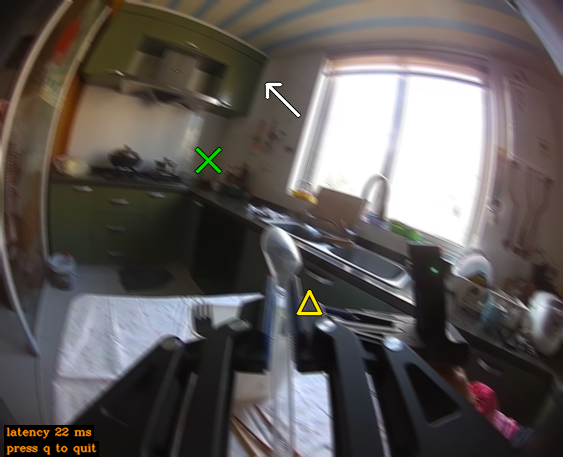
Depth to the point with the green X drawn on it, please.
The depth is 2.27 m.
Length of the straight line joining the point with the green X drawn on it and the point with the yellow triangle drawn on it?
Best guess: 2.46 m.
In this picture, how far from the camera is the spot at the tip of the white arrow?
About 1.89 m.
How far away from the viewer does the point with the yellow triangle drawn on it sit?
Estimated at 0.10 m.
